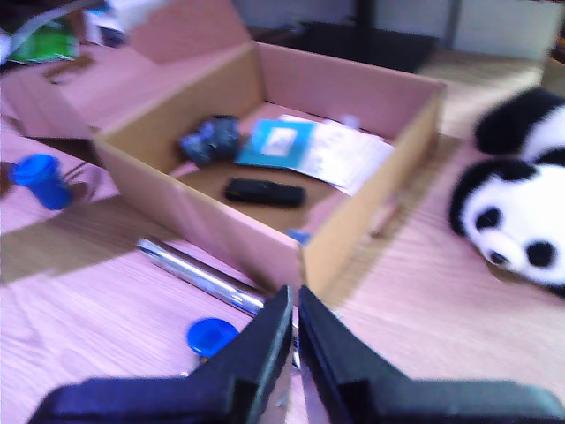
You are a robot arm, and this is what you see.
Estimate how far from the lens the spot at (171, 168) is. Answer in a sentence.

Measured from the camera, the spot at (171, 168) is 38 cm away.

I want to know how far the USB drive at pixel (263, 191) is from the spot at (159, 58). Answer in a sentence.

The vector from the USB drive at pixel (263, 191) to the spot at (159, 58) has a length of 32 cm.

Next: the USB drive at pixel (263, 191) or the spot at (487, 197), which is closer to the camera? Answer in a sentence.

Of the USB drive at pixel (263, 191) and the spot at (487, 197), the camera is closer to the spot at (487, 197).

